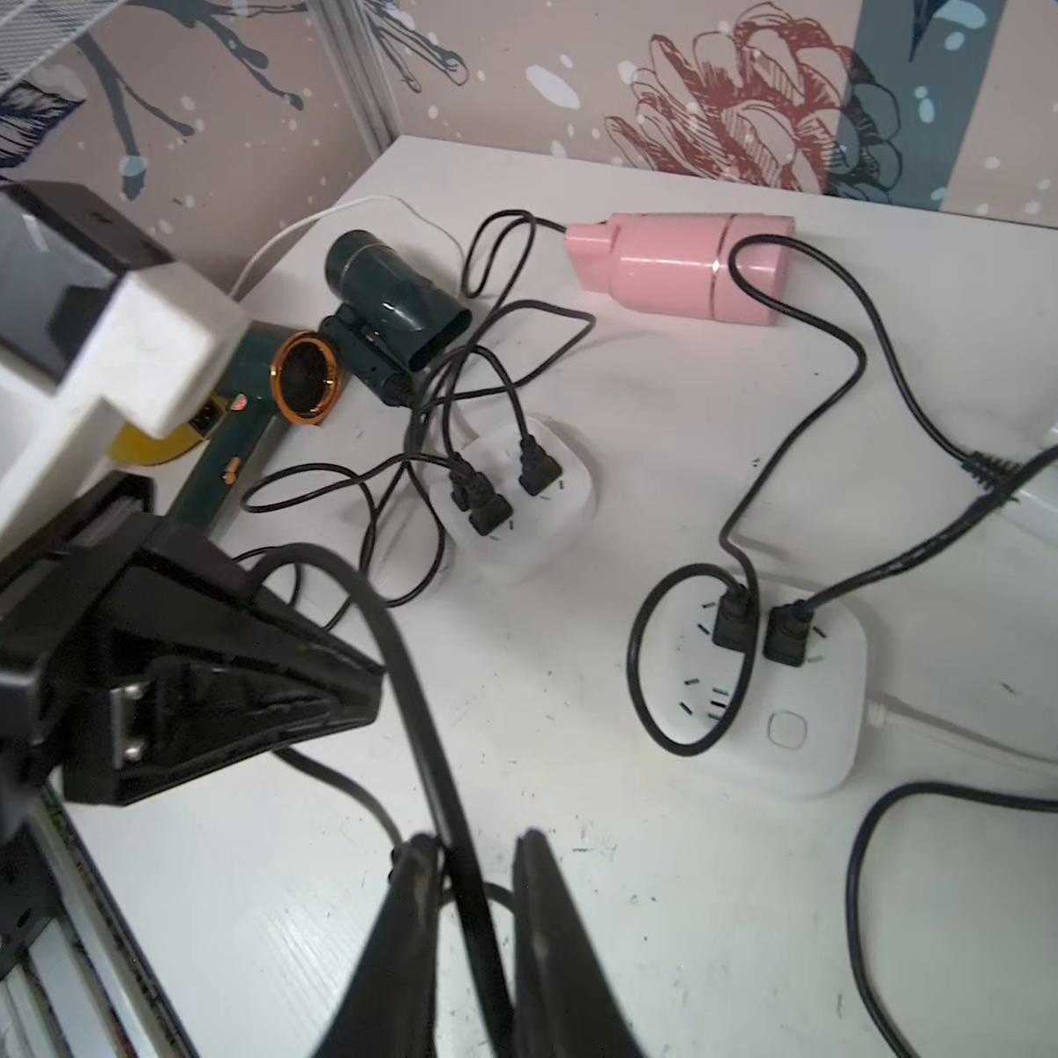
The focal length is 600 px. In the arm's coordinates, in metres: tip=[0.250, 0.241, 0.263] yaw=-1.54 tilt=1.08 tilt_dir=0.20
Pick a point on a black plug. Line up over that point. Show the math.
Black plug: pixel (540, 468)
Where the gripper would land: (477, 861)
Gap right in the picture ≈ -0.021 m (as if seen from straight overhead; perspective puts the point's pixel right of the landing spot)
Gap up in the picture ≈ 0.231 m
Picture right, in the arm's axes = (cos(yaw), sin(yaw)) = (cos(-1.54), sin(-1.54)) = (0.031, -1.000)
Picture up, in the arm's axes = (-sin(yaw), cos(yaw)) = (1.000, 0.031)
Move = gap right * picture right + gap up * picture up = -0.021 * (0.031, -1.000) + 0.231 * (1.000, 0.031) = (0.230, 0.028) m
New position = tip + move = (0.250, 0.241) + (0.230, 0.028) = (0.480, 0.269) m
Length of the move = sqrt(0.230^2 + 0.028^2) = 0.232 m
Lined up before the move (within 0.02 m)? 0.232 >= 0.02, so no
